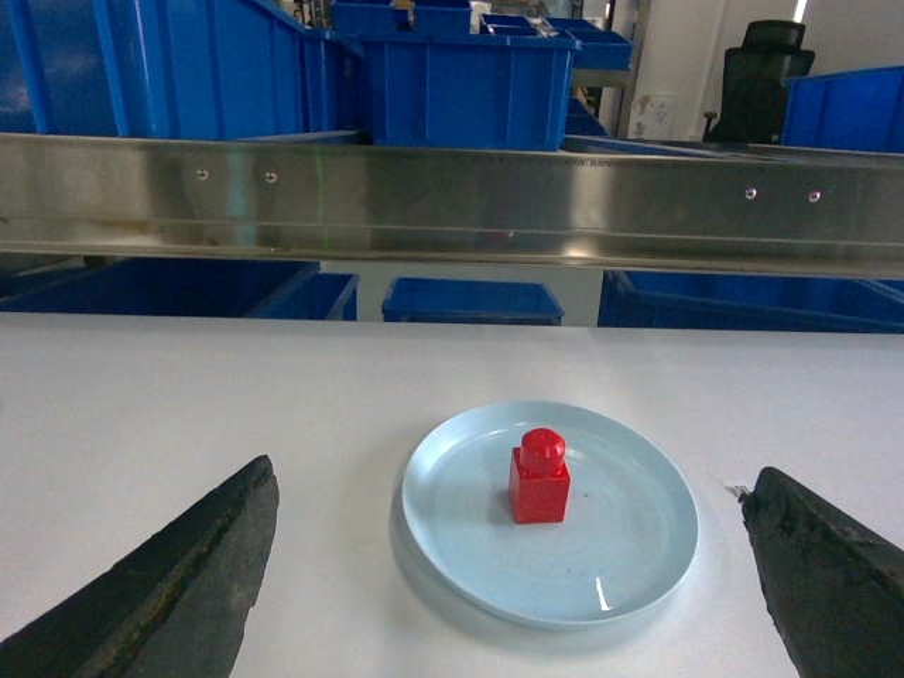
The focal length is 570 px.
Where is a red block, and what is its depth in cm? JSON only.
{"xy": [540, 479], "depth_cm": 33.6}
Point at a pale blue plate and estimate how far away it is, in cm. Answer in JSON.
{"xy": [622, 552], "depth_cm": 33.6}
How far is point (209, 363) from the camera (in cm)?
50.4
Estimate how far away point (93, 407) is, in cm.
44.5
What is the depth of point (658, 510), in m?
0.363
